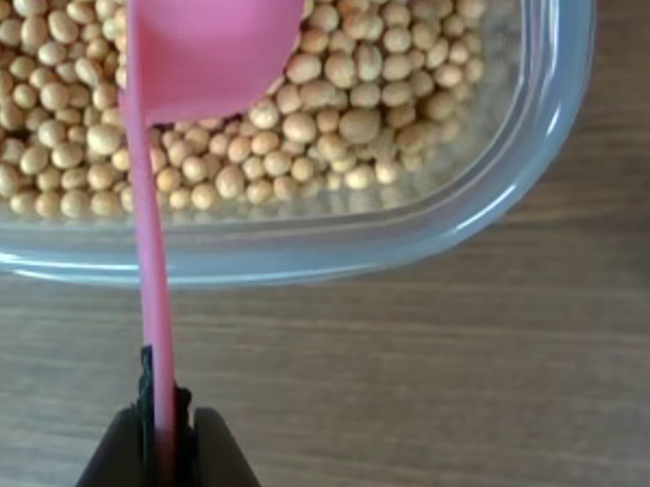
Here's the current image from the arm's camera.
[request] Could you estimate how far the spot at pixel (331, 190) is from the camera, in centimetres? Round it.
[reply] 19 centimetres
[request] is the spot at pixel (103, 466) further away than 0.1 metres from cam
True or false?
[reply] false
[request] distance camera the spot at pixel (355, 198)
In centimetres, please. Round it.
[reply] 19 centimetres
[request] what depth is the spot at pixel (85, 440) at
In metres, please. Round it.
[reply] 0.24 metres
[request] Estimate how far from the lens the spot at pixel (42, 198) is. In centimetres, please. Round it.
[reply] 19 centimetres
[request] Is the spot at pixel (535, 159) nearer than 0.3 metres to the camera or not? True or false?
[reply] true
